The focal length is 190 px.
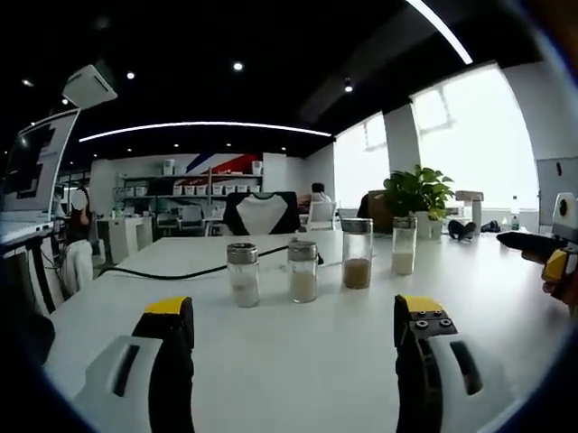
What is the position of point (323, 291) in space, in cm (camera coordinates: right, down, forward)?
(4.9, 13.1, 30.5)

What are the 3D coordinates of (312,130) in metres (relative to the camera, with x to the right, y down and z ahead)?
(0.405, -1.928, 3.973)

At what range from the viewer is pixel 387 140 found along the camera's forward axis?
2.717 metres

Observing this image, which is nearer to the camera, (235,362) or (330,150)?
(235,362)

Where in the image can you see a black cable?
(187, 276)

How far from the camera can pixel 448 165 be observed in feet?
5.852

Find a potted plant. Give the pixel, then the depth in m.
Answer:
(418, 191), 0.768 m

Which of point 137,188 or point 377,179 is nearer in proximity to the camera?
point 377,179

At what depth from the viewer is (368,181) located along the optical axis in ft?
10.874

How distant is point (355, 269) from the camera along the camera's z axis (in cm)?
30.9

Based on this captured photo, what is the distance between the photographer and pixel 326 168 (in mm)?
4634

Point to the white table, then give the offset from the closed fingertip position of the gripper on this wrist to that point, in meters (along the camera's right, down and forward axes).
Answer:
(298, 361), offset (0.006, 0.088, 0.016)

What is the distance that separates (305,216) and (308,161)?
320.2 centimetres

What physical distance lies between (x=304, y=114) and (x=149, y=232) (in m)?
4.014

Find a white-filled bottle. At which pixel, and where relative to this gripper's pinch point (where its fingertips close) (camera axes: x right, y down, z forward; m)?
(242, 276), offset (-0.071, 0.035, 0.126)

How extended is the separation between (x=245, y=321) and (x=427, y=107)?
3.114 metres

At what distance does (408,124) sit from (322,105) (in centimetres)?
165.8

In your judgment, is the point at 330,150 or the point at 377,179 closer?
the point at 377,179

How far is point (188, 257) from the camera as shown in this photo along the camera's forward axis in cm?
49.7

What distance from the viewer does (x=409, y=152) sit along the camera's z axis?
7.640ft

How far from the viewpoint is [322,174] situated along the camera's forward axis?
15.764 feet
